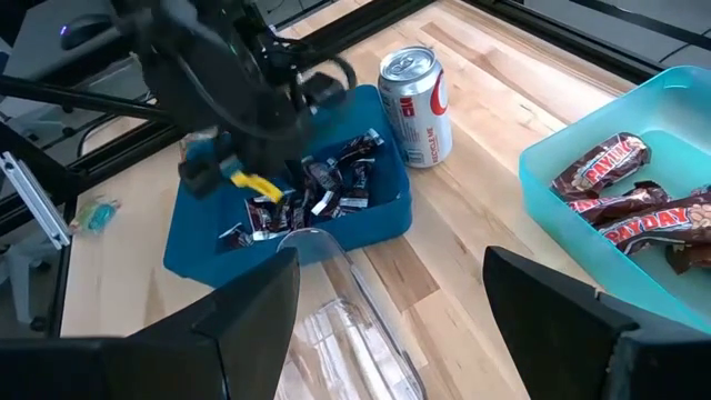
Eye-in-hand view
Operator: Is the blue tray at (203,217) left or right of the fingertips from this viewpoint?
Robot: Left
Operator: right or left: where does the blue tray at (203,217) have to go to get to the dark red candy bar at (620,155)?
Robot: Right
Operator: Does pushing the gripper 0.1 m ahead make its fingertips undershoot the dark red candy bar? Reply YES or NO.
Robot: YES
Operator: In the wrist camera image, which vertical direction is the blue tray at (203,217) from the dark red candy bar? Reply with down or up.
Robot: Down
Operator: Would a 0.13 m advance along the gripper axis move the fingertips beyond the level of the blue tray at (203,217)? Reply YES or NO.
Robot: NO
